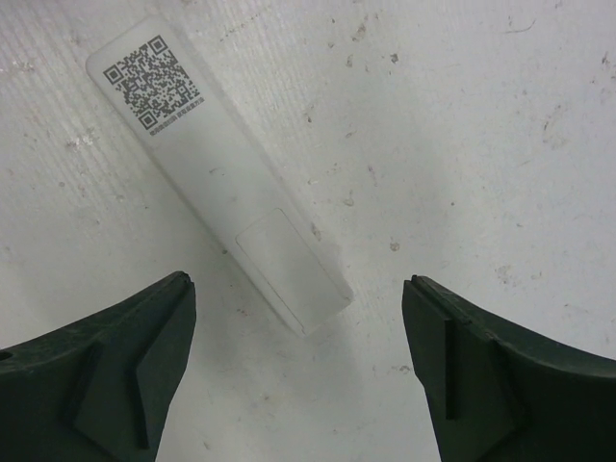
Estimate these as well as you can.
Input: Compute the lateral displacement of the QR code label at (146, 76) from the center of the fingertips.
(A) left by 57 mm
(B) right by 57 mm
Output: A
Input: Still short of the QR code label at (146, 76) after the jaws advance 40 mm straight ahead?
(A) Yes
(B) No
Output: A
